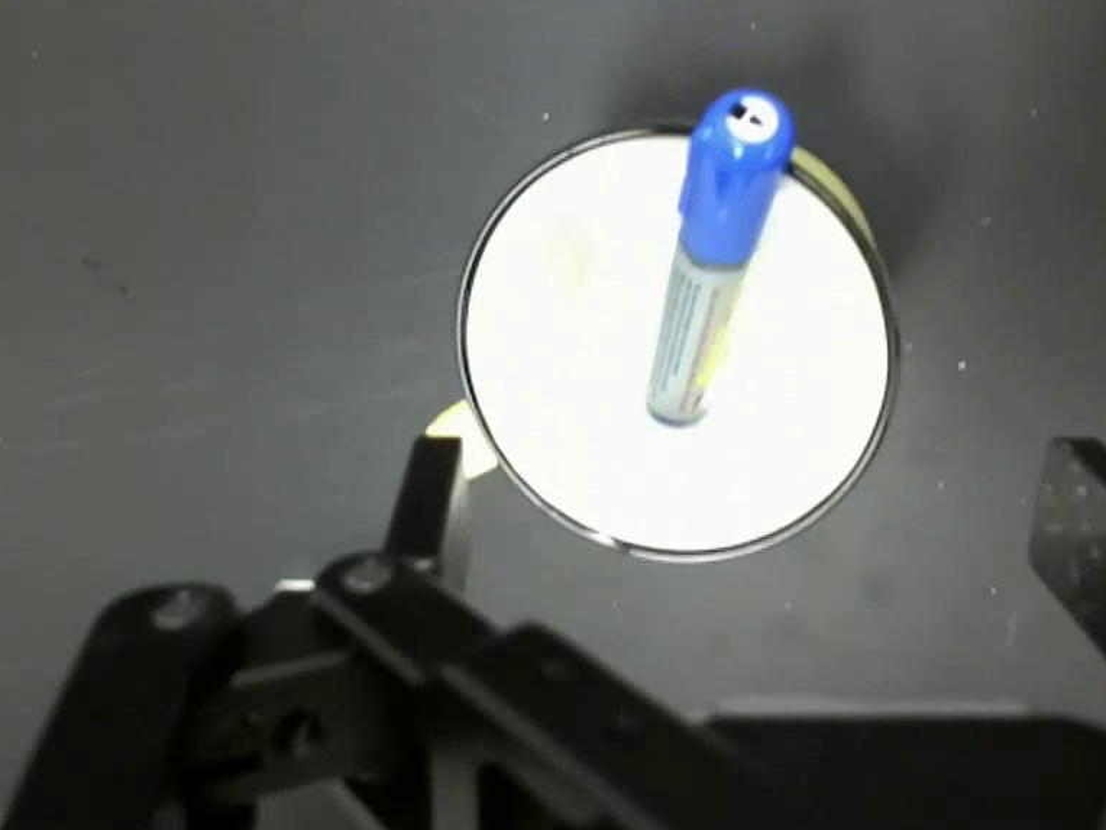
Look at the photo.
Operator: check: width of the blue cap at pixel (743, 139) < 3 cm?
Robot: Yes
